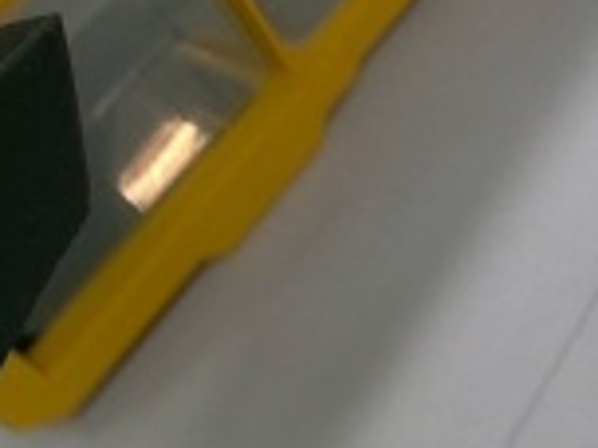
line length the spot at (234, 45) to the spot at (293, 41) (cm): 2
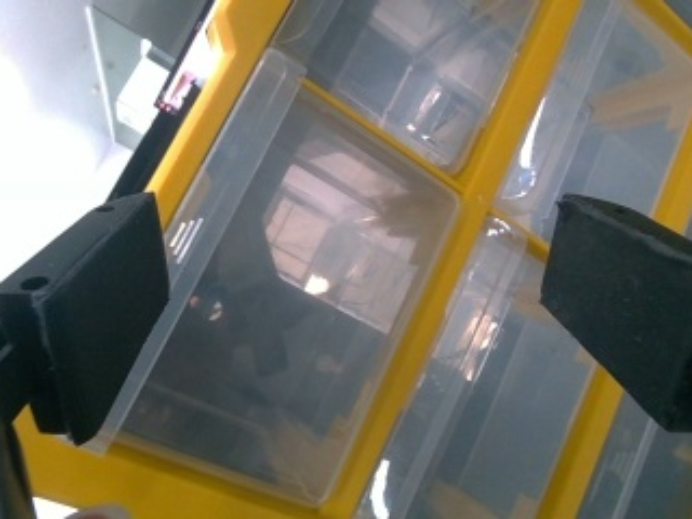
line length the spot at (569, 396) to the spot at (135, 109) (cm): 230
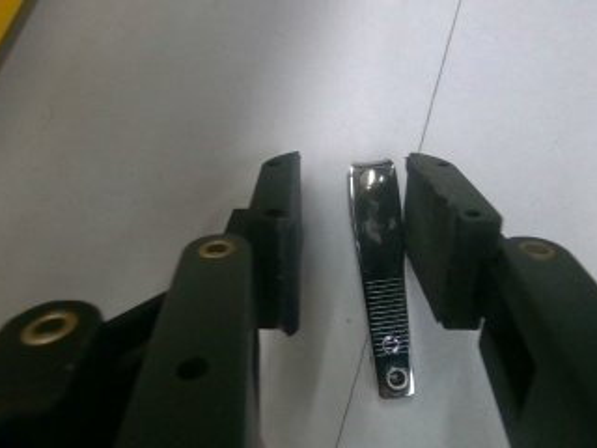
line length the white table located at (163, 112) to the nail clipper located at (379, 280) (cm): 8
